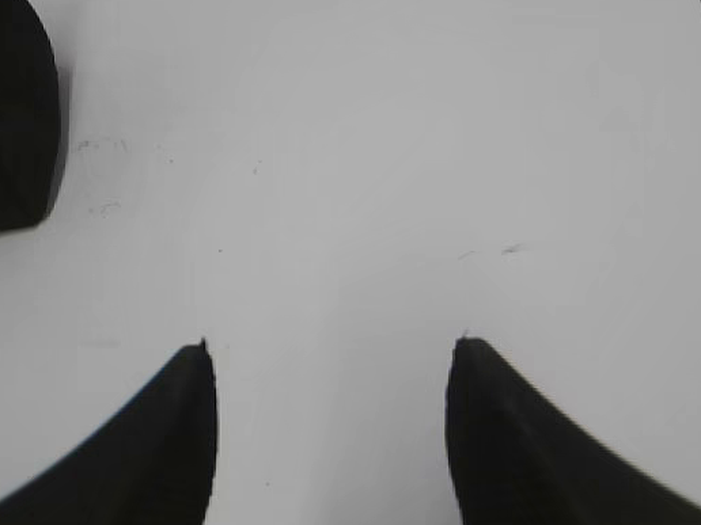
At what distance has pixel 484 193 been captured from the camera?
16.49 inches

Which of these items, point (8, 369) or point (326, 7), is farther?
point (326, 7)

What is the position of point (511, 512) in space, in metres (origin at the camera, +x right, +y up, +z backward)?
(0.021, -0.033, -0.088)

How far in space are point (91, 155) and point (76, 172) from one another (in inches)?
0.65

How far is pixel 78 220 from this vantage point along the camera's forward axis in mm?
414

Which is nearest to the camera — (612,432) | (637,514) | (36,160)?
(637,514)

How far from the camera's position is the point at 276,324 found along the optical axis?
1.214ft

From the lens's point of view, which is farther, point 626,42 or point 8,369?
point 626,42

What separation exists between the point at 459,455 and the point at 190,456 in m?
0.044

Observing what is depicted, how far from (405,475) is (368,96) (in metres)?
0.264

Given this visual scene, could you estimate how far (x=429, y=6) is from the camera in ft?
1.713

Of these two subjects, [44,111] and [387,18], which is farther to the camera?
[387,18]

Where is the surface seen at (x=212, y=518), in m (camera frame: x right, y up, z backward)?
(-0.064, -0.120, -0.313)

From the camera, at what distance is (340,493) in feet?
1.045

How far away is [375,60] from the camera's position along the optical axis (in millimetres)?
490

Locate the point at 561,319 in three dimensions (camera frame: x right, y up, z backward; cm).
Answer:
(11.6, -3.1, -36.8)

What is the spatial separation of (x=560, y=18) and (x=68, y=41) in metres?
0.375

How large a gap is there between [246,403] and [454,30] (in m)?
0.325

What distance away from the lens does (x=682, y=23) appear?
0.503m

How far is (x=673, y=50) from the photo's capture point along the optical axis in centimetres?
48.7

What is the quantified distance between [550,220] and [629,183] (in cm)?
6.0

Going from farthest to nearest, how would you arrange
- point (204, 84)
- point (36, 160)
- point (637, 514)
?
point (204, 84), point (36, 160), point (637, 514)

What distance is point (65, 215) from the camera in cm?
41.7
